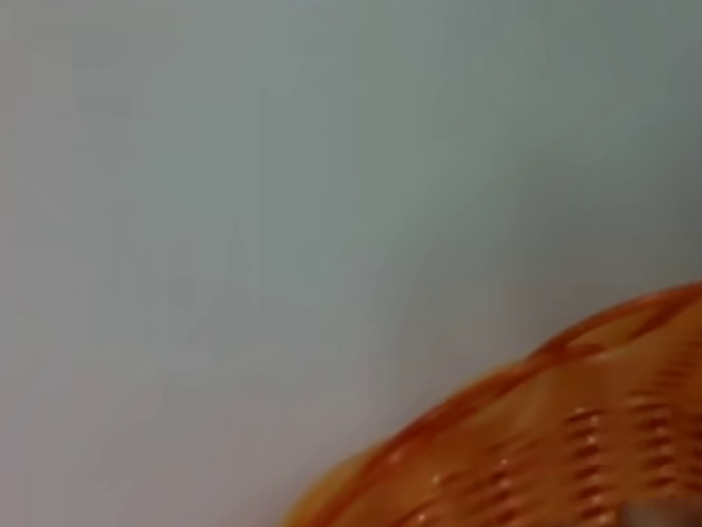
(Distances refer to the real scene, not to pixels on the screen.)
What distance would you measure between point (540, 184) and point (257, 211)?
6.4cm

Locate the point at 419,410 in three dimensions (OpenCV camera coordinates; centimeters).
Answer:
(1.4, 2.9, 23.4)

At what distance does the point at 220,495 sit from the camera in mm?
217

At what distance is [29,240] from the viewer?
0.673ft

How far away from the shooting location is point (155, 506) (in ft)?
0.697

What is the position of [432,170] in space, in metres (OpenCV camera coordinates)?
(0.017, -0.019, 0.238)

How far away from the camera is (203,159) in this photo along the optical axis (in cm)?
21.8

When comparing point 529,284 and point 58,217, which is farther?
point 529,284

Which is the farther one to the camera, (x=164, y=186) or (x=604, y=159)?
(x=604, y=159)

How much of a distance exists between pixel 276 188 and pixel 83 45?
1.69 inches

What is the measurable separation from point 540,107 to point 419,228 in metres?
0.040

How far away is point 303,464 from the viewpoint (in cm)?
22.4

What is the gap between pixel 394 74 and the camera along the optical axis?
0.771ft

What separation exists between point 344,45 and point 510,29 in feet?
0.130

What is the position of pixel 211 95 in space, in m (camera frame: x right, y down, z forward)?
(-0.026, -0.031, 0.219)

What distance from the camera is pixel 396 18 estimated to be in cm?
23.6

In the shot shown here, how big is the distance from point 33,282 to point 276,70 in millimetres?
59

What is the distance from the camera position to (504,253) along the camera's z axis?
0.800ft

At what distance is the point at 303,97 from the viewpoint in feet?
0.744

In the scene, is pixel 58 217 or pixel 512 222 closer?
pixel 58 217

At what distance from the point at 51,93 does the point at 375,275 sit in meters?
0.069
